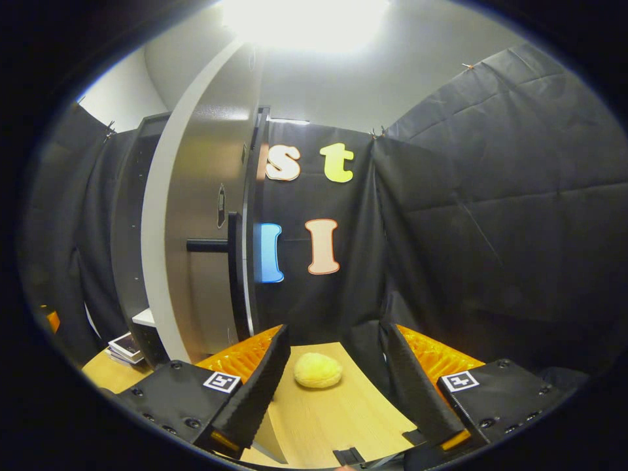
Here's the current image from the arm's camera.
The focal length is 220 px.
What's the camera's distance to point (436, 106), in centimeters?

It's about 56.0 cm away.

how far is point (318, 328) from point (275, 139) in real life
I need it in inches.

Somewhere around 45.6 in.

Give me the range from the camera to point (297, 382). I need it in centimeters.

52.2 cm, roughly.

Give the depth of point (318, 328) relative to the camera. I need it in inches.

It's about 37.8 in away.

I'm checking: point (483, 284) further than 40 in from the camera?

Nope.

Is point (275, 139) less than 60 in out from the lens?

Yep.

